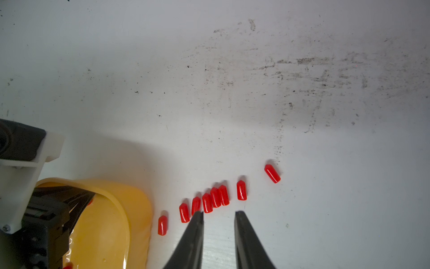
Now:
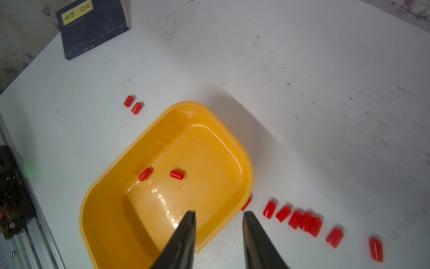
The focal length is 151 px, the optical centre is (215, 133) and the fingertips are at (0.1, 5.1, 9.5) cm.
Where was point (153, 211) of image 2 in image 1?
out of view
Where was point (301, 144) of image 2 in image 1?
[177, 135]
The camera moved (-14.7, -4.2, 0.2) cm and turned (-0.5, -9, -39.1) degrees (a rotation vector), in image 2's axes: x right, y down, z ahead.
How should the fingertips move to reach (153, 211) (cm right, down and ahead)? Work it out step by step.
In image 1: out of view, so can't triangulate
Depth ≈ 26.0 cm
Right of the camera ≈ -10.7 cm
Down from the camera ≈ 12.5 cm
From the fingertips = (right, down, depth) - fingertips = (-10.7, 12.5, 26.0) - (0.1, 5.1, 9.5) = (-10.8, 7.4, 16.5) cm
Would the fingertips close on that exact spot? no
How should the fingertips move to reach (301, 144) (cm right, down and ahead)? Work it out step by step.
In image 1: (177, 135)
Lens distortion: small
Corrected for the turn = (177, 135) rotated by (0.5, 9, 39.1) degrees = (207, 118)
Disparity in x = 207 - 301 = -94 px
Pixels from centre = 207 - 215 = -8 px
Depth = (focal length · move right - pixels from centre · move ahead) / disparity = (151 · (-14.7) - (-8) · 0.2) / (-94) = (-2219.7 - (-1.6)) / (-94) = -2218.1 / (-94) = 23.6 cm
Right of the camera = (x - centre x) · depth / focal length = (301 - 215) · 23.6 / 151 = 13.4 cm
Down from the camera = (y - centre y) · depth / focal length = (144 - 133) · 23.6 / 151 = 1.7 cm
From the fingertips = (right, down, depth) - fingertips = (13.4, 1.7, 23.6) - (0.1, 5.1, 9.5) = (13.3, -3.4, 14.1) cm
Would the fingertips close on that exact spot? no
